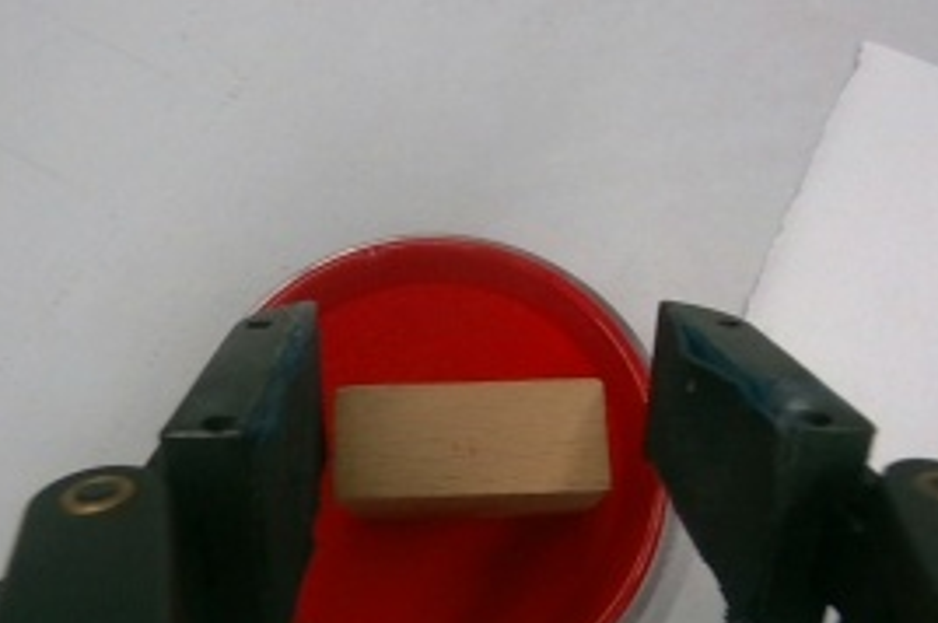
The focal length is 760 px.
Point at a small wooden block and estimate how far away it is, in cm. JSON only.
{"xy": [449, 449], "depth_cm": 9.2}
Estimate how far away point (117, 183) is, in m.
0.150
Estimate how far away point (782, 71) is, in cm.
15.3
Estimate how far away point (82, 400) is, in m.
0.139
